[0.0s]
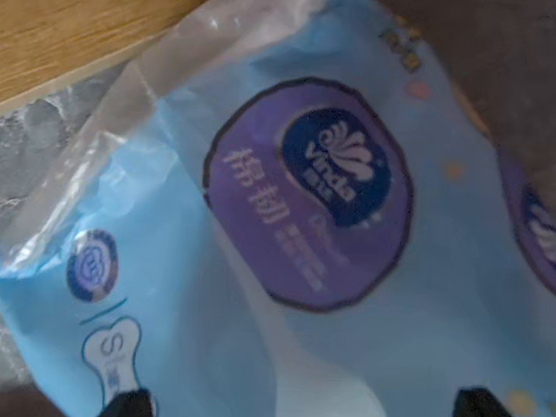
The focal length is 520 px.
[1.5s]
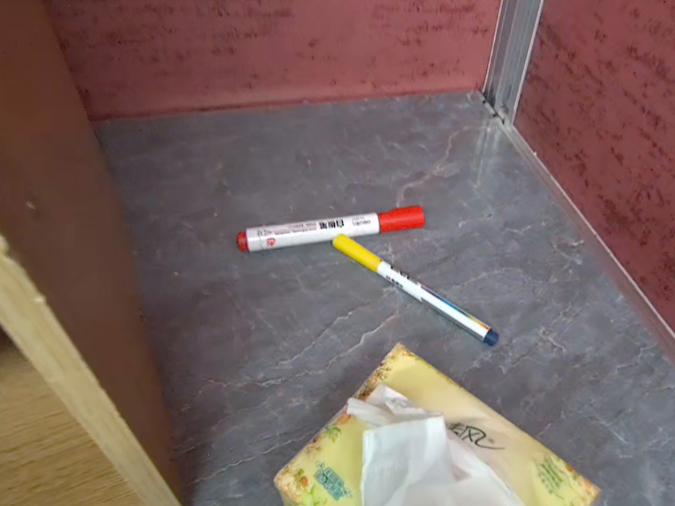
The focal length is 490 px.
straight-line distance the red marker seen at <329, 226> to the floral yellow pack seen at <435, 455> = 23 cm
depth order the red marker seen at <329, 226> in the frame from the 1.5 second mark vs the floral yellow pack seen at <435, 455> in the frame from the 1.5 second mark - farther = the red marker
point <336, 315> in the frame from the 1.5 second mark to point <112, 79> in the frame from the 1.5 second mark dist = 33 cm
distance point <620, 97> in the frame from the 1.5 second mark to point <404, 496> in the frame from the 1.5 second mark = 39 cm
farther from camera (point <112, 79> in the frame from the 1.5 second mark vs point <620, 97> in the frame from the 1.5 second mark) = point <112, 79> in the frame from the 1.5 second mark
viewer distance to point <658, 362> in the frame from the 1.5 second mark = 31 cm
